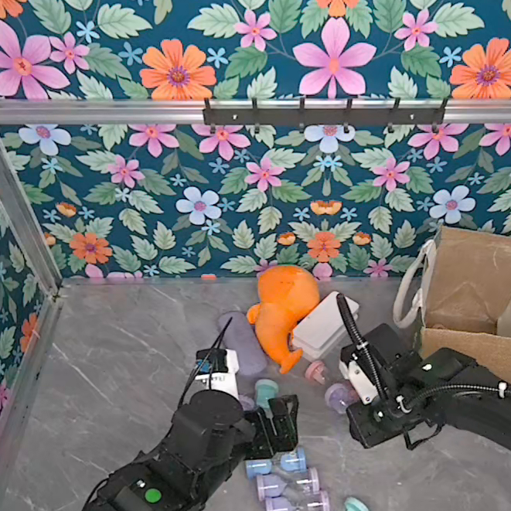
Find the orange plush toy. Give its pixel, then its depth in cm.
(287, 294), 110.3 cm
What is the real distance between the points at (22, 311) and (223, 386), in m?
0.68
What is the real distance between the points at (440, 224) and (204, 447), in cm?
77.1
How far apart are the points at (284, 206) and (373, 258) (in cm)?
23.7
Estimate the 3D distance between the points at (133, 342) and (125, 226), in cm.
23.7
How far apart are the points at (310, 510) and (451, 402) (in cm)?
38.6
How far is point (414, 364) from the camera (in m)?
0.71
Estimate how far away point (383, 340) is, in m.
0.71
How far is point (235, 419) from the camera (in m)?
0.58
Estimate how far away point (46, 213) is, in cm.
113.6
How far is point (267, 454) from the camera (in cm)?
68.6
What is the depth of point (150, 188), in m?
1.09
